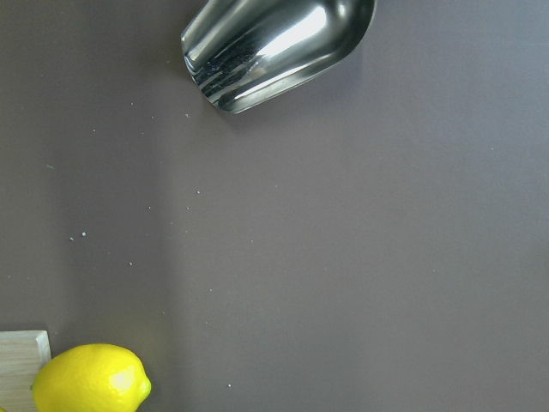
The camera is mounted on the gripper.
- Could you work out the distance between point (159, 166) and the metal scoop at (274, 47)? Use millimeters. Reply in plain English.
- Around 132mm.
- Does the metal scoop at (274, 47) or point (206, 257) sit farther from the camera? Reply in plain English.
- I think point (206, 257).
- How much distance separates the camera from point (159, 166)? Use millimeters. Reply in plain English.
- It's about 328mm away.
- Estimate depth: point (75, 239). Use millimeters. Reply in plain English.
- Point (75, 239) sits about 335mm away.
- Could you estimate how far point (463, 269) is from the camera? Use millimeters. Reply in plain English.
- It's roughly 358mm from the lens.
- Give the 3D distance separating point (75, 239) and point (373, 194). Use millimeters. Reply in plain English.
- They're about 257mm apart.
- What's the depth of point (517, 59) in this frame? Use millimeters. Reply in plain English.
- Point (517, 59) sits about 328mm away.
- how far away is point (208, 219) from the camera in this shot
Use millimeters. Reply in plain English.
- Around 338mm.
